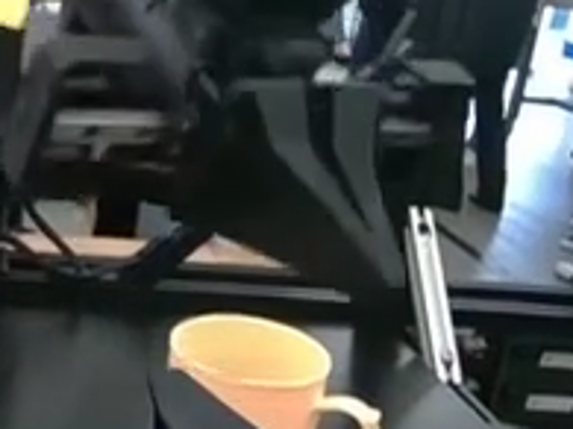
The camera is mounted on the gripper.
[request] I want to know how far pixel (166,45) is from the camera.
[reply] 0.312 m
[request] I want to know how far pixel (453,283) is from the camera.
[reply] 0.835 m
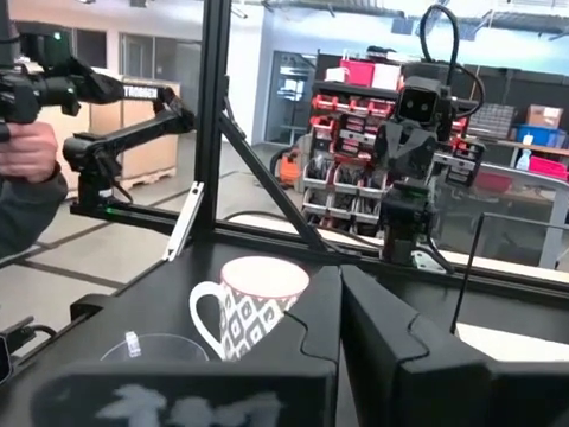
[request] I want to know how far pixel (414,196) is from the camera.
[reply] 0.619 m
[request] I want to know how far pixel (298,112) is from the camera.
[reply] 4.651 m
